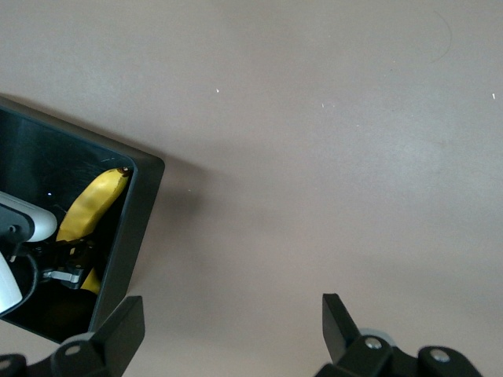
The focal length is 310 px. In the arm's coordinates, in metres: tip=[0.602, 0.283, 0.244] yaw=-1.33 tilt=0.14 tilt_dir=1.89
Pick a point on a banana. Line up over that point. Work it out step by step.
Banana: at (95, 200)
Where the gripper would land: (269, 211)
Error right in the picture ≈ -0.206 m
Error up in the picture ≈ 0.023 m
Picture right, in the arm's axes = (cos(yaw), sin(yaw)) = (cos(-1.33), sin(-1.33)) = (0.238, -0.971)
Picture up, in the arm's axes = (-sin(yaw), cos(yaw)) = (0.971, 0.238)
Move = error right × picture right + error up × picture up = -0.206 × (0.238, -0.971) + 0.023 × (0.971, 0.238) = (-0.027, 0.205) m
Target = tip + move = (0.602, 0.283) + (-0.027, 0.205) = (0.575, 0.488) m
Length of the move = √((-0.027)² + 0.205²) = 0.207 m
Lined up already (within 0.02 m)? 0.207 ≥ 0.02, so no
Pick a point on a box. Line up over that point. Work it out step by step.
Box: at (51, 159)
Where the gripper would land: (269, 211)
Error right in the picture ≈ -0.308 m
Error up in the picture ≈ 0.072 m
Picture right, in the arm's axes = (cos(yaw), sin(yaw)) = (cos(-1.33), sin(-1.33)) = (0.238, -0.971)
Picture up, in the arm's axes = (-sin(yaw), cos(yaw)) = (0.971, 0.238)
Move = error right × picture right + error up × picture up = -0.308 × (0.238, -0.971) + 0.072 × (0.971, 0.238) = (-0.003, 0.316) m
Target = tip + move = (0.602, 0.283) + (-0.003, 0.316) = (0.599, 0.599) m
Length of the move = √((-0.003)² + 0.316²) = 0.316 m
Lined up already (within 0.02 m)? 0.316 ≥ 0.02, so no
